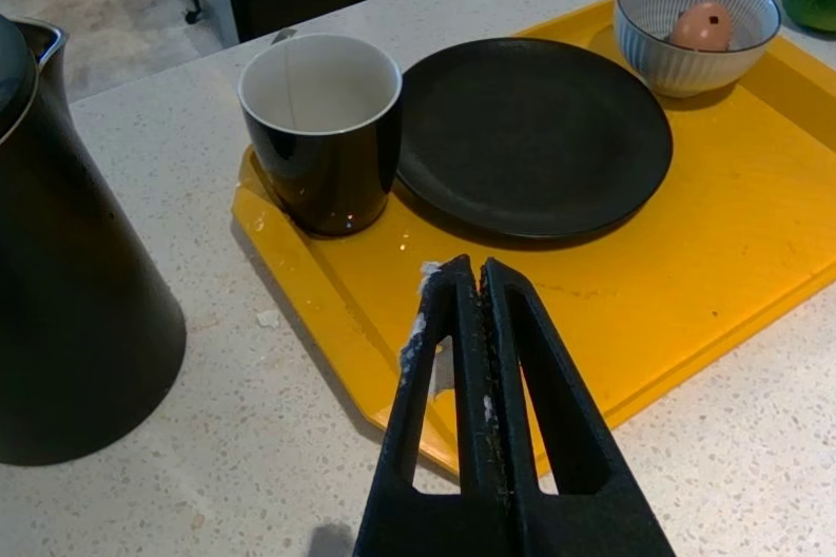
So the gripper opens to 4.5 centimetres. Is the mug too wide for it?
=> yes
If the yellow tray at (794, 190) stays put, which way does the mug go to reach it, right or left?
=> right
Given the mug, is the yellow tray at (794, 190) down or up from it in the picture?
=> down
